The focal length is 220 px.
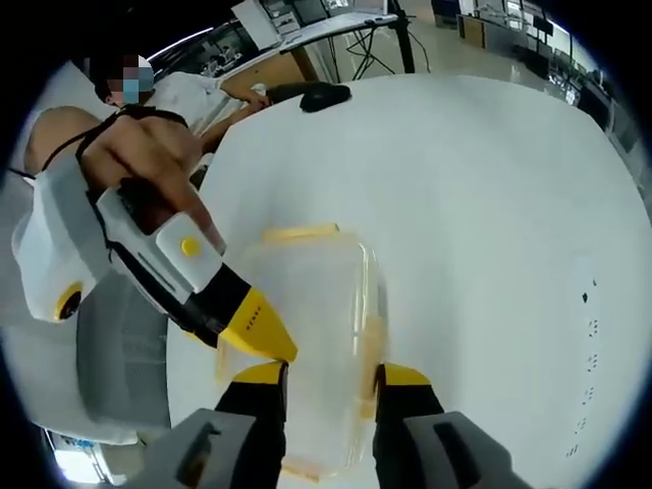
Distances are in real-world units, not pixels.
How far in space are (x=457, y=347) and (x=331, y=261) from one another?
146mm

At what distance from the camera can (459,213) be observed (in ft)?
0.626

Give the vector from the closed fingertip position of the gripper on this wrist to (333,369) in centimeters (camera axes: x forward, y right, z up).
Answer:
(4.8, -0.6, -4.2)

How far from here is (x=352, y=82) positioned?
1.146 feet

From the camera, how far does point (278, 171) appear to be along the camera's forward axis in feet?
0.973

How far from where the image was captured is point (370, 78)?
33.8cm

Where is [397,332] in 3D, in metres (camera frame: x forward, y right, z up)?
(0.175, 0.062, -0.063)

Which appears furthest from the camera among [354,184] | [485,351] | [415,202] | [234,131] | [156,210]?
[234,131]

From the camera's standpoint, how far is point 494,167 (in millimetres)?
191

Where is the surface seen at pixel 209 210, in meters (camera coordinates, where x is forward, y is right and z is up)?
(0.326, -0.205, 0.088)

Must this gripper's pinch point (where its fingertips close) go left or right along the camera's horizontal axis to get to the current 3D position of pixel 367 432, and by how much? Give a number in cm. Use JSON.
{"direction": "right", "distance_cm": 2.5}

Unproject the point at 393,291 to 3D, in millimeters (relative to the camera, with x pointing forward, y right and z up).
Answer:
(189, 61, -28)

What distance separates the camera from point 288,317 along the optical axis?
20.5 cm

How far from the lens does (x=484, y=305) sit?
155 mm

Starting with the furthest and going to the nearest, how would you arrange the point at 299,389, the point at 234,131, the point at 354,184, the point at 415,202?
the point at 234,131 > the point at 354,184 > the point at 415,202 > the point at 299,389

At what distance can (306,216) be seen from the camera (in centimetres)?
24.9

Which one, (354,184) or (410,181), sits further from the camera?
(354,184)

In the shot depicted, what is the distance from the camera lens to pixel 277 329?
0.091m

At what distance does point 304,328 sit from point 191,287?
140 mm

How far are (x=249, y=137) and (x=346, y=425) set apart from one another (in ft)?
1.661

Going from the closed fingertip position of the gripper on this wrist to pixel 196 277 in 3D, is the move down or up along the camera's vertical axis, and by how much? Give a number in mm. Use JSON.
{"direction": "up", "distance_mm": 49}

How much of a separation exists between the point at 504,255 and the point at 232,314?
0.232m

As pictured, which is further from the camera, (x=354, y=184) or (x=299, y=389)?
(x=354, y=184)

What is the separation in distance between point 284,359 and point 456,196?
226 mm

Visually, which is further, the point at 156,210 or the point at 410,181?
the point at 410,181

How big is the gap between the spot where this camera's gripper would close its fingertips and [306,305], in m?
0.083

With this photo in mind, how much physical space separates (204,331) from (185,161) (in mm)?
118
